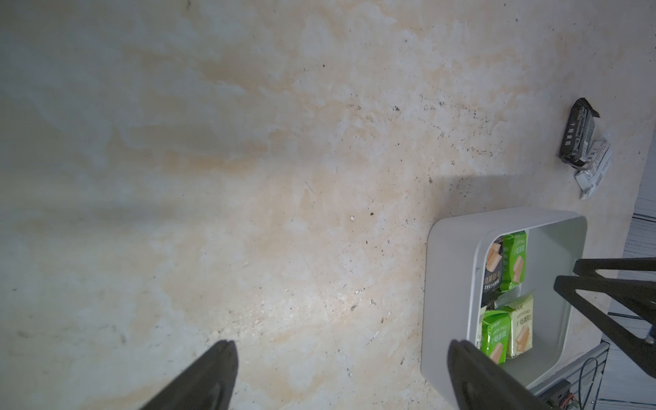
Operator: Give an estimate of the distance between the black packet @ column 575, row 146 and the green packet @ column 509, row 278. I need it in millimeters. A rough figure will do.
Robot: Roughly 193 mm
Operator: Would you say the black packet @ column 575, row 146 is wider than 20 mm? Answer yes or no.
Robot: Yes
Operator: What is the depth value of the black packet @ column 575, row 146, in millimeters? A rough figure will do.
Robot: Roughly 300 mm
